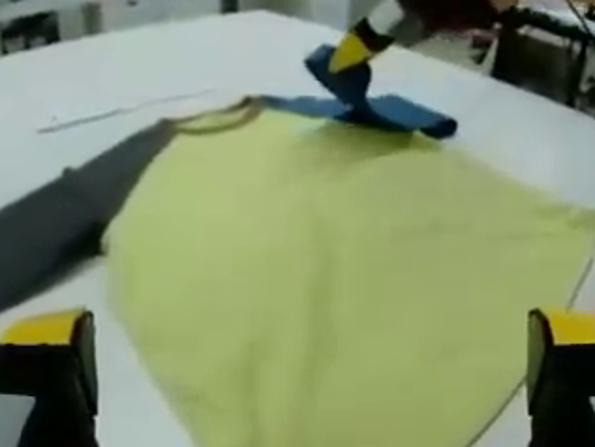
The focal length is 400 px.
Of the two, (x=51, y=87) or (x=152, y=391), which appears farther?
(x=51, y=87)

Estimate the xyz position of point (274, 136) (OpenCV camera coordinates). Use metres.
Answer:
(-0.025, -0.095, 0.428)

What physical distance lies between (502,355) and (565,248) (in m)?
0.137

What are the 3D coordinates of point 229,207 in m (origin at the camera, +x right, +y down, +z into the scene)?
(-0.056, -0.012, 0.327)

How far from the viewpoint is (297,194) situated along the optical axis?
1.126 ft

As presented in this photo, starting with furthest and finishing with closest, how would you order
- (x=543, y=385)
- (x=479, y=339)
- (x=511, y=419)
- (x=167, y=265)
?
(x=167, y=265) > (x=479, y=339) > (x=511, y=419) > (x=543, y=385)

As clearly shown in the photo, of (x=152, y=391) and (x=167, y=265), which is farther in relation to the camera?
(x=167, y=265)

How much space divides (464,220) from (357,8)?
4.100 metres

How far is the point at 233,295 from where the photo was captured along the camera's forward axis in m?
0.254

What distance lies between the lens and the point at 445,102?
53.8cm

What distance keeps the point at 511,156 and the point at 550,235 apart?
5.81 inches

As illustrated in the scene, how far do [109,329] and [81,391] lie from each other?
0.162m

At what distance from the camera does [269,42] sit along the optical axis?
786 mm

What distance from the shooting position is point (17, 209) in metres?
0.301

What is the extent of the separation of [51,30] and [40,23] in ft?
0.583

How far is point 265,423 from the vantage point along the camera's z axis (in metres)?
0.184

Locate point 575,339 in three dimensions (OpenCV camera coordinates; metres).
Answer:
(0.068, 0.033, 0.079)

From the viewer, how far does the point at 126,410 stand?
0.606ft

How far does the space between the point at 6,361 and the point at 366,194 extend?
12.11 inches

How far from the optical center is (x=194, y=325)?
233 millimetres

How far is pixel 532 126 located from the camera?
484 mm

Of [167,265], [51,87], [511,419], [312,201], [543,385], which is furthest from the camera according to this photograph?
[51,87]

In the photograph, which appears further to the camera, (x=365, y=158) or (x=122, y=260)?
(x=365, y=158)
